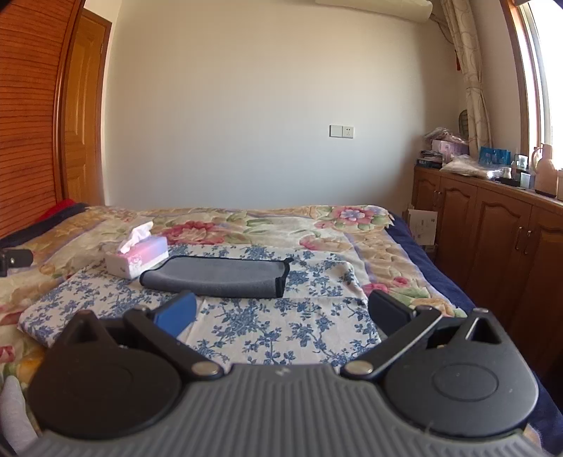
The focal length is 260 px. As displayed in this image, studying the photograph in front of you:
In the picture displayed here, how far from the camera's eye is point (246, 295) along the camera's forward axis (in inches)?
18.07

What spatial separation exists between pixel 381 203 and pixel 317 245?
4.086 ft

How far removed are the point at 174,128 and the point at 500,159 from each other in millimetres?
2168

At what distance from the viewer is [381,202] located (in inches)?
72.09

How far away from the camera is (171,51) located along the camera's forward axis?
1506 mm

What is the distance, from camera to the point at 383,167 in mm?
1753

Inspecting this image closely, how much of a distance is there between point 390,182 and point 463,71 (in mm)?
1022

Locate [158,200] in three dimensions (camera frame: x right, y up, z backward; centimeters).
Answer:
(-98.0, 23.8, -187.4)

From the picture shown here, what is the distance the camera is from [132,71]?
1.54 m

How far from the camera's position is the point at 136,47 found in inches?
57.87

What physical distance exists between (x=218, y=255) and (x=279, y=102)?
54.02 inches

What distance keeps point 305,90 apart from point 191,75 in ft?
2.76

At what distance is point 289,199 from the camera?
1.85m

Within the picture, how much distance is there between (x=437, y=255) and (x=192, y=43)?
2262 mm

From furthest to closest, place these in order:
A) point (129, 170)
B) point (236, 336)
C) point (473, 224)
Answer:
point (129, 170)
point (473, 224)
point (236, 336)

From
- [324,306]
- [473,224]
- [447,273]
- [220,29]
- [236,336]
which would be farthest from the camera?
[220,29]

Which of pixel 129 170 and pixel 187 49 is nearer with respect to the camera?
pixel 187 49

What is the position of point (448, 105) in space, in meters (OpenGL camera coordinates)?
(1.284, 0.979, -1.564)

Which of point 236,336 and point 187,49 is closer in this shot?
point 236,336

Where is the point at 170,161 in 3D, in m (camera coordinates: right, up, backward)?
(-0.849, 0.517, -1.778)

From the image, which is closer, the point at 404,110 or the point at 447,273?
the point at 447,273

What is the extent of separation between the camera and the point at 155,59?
1.52 metres

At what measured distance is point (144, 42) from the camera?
146.2 cm
